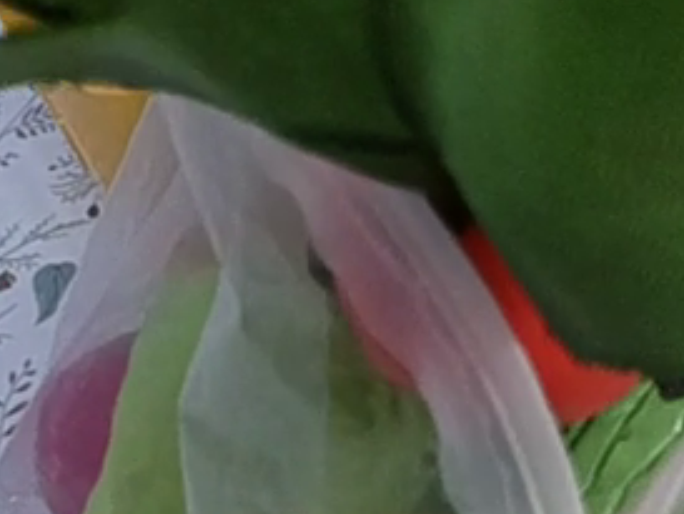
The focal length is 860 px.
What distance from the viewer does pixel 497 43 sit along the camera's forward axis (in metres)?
0.049

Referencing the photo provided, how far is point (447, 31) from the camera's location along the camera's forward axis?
0.050 metres

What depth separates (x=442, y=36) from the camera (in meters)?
0.050

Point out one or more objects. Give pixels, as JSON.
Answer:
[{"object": "green cucumber", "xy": [144, 495]}]

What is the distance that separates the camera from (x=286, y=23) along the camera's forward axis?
0.171 feet

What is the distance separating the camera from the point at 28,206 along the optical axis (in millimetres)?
384

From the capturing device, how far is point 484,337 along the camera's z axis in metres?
0.071

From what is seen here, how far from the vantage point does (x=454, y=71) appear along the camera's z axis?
51mm
